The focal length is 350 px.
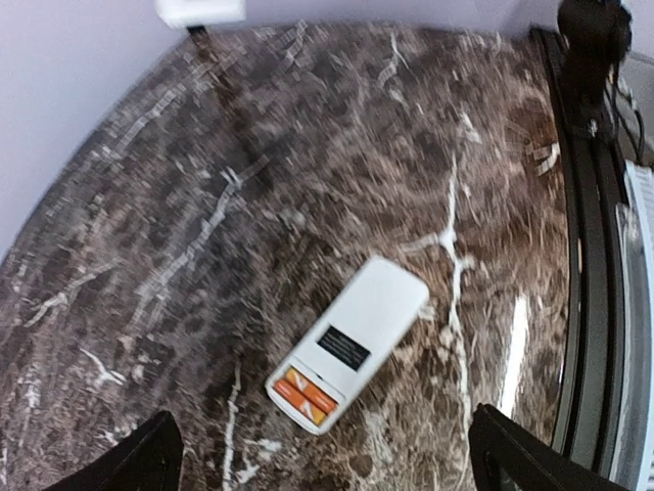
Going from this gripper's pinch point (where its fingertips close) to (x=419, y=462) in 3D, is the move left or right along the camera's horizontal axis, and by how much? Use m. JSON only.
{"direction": "right", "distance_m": 0.065}

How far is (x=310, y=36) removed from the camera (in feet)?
1.711

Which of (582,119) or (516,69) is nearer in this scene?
(582,119)

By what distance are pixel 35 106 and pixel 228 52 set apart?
1.170 ft

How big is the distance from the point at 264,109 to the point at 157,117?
0.610ft

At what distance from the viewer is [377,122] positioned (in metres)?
0.371

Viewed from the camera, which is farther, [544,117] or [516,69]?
[516,69]

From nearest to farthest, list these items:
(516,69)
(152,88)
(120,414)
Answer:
1. (120,414)
2. (516,69)
3. (152,88)

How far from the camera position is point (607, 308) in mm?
217

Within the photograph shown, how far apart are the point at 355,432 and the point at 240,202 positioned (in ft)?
0.779

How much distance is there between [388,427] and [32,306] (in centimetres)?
42.4

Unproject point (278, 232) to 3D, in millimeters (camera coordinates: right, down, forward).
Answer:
(-36, -13, 316)

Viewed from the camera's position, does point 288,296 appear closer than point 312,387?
No

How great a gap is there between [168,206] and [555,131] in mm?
448

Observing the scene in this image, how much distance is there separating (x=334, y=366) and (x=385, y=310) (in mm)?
53

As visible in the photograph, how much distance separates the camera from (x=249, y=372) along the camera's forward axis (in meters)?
0.253

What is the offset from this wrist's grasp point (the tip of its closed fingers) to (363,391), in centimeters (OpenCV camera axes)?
(2.9, 4.7, 13.9)

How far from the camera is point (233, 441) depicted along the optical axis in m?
0.226

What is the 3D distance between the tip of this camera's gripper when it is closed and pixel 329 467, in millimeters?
150

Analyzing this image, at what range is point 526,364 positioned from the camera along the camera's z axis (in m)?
0.215

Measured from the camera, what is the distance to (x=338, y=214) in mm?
314

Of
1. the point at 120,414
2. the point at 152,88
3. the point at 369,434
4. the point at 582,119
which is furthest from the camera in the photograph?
the point at 152,88

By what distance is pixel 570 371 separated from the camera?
20.3 centimetres

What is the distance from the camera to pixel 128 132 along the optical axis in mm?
473

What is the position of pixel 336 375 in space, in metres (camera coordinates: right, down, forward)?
(0.012, 0.086, 0.223)

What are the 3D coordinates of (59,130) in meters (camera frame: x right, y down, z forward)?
(-0.457, -0.206, 0.479)

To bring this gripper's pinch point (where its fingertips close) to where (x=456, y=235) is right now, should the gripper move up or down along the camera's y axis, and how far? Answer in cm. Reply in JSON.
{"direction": "up", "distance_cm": 6.3}
